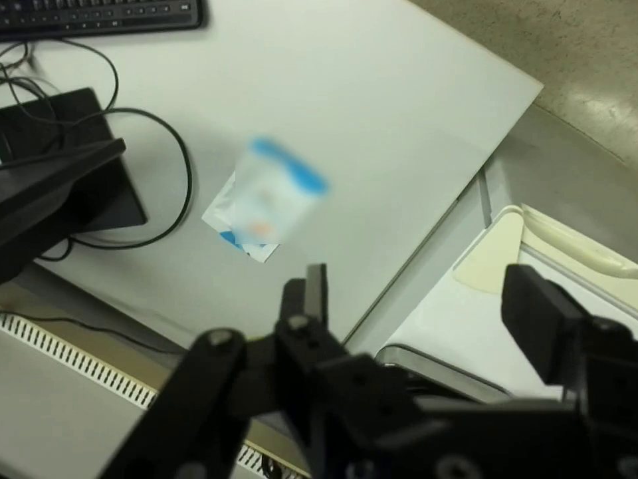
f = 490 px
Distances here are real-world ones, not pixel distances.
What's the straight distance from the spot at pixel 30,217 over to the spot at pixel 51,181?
approximately 1.8 inches
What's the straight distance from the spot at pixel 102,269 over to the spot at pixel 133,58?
approximately 18.1 inches
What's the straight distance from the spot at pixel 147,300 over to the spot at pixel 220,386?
approximately 39.9 inches
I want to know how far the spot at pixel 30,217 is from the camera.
approximately 20.9 inches
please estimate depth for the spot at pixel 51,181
approximately 21.0 inches
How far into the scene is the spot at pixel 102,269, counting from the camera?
approximately 41.1 inches
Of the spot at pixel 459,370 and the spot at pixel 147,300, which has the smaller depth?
the spot at pixel 459,370
